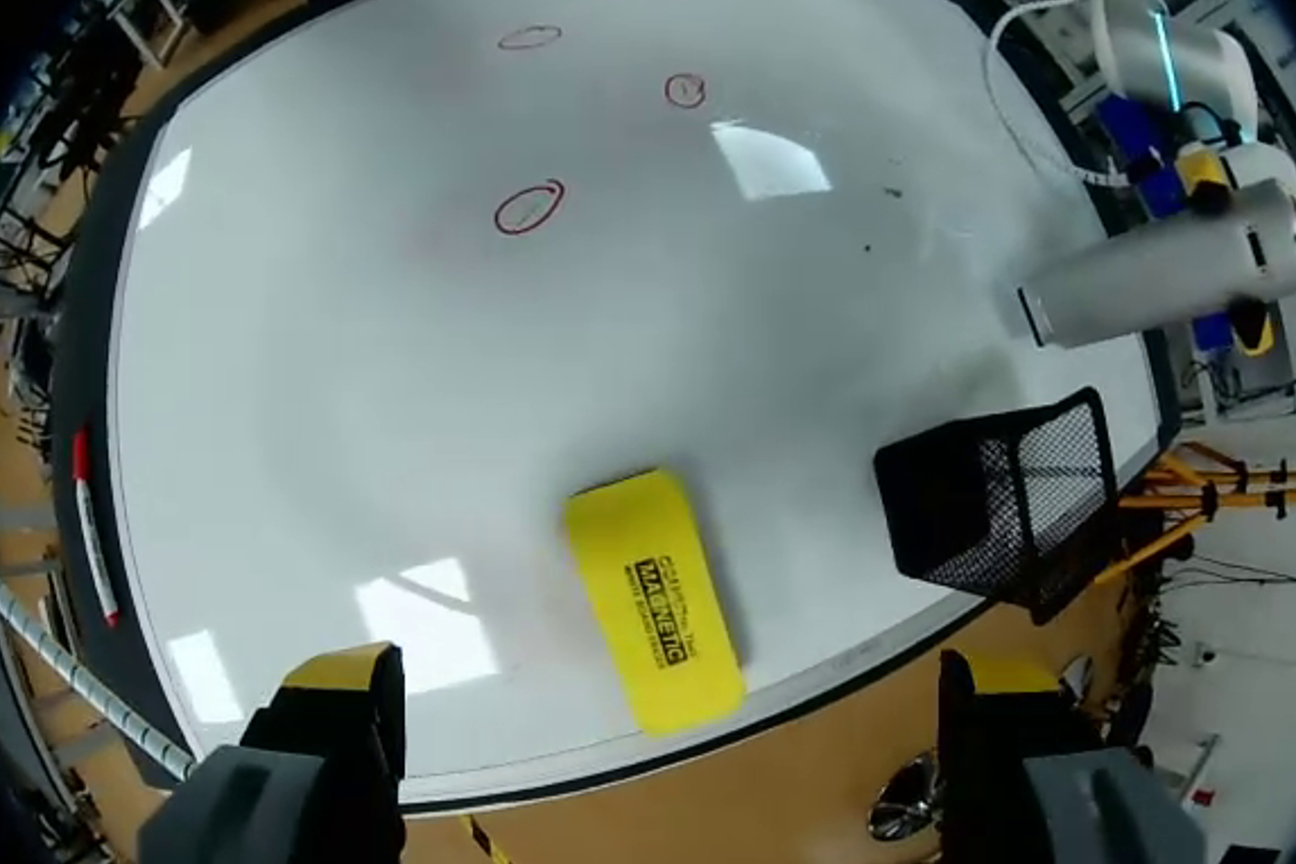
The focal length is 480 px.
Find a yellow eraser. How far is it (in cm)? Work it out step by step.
Location: (632, 530)
Edges: (599, 622), (711, 585)
Apparent size = sqrt((711 - 599)**2 + (622 - 585)**2) = 118 px
True size ~ 4.7 cm
Distance = focal length * true size / apparent size = 480 * 4.7 / 118 = 19.1 cm
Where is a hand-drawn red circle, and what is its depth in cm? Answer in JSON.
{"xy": [532, 206], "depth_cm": 21.0}
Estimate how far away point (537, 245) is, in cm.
20.9
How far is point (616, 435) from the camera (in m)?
0.209
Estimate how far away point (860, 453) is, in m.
0.229
